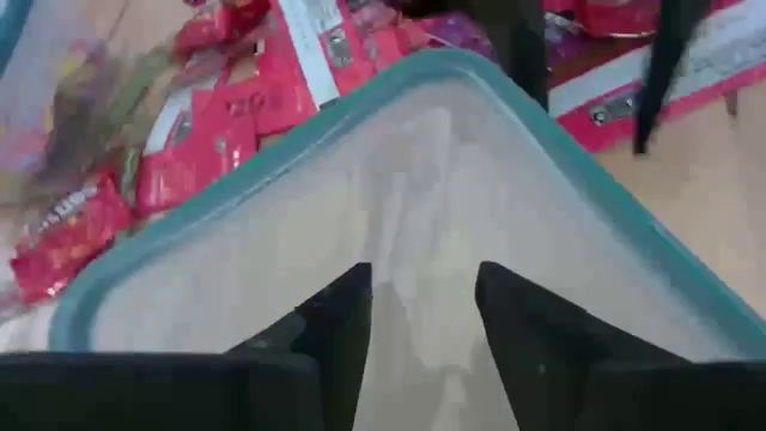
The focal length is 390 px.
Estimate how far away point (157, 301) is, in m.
0.228
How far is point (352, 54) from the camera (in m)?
0.231
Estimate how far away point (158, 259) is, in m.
0.233
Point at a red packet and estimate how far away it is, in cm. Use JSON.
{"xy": [76, 231], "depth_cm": 24.9}
